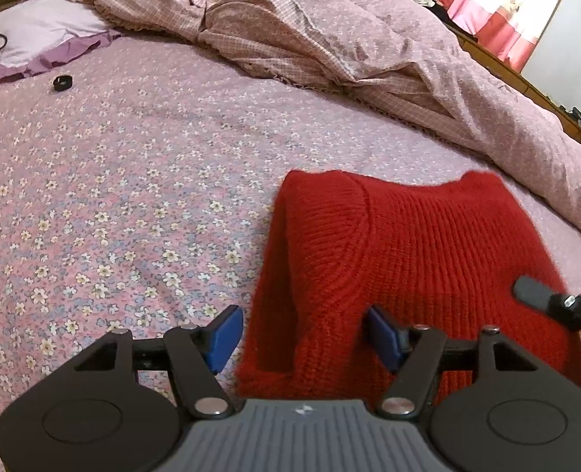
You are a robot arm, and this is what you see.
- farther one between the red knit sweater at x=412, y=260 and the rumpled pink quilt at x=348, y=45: The rumpled pink quilt.
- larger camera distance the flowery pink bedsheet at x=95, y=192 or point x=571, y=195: Point x=571, y=195.
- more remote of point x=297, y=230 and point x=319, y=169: Point x=319, y=169.
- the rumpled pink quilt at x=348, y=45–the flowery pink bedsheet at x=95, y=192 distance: 0.50 m.
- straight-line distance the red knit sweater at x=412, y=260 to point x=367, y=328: 0.06 m.
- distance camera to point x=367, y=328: 0.14 m.
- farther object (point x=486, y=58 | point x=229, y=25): Point x=486, y=58.
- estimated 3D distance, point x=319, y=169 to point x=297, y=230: 0.20 m.
